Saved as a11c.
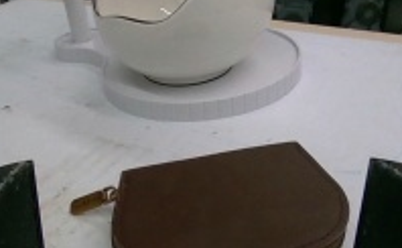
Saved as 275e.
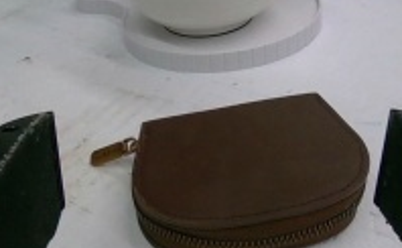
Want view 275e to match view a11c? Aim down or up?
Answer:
Up.
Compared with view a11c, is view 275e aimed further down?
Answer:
Yes.
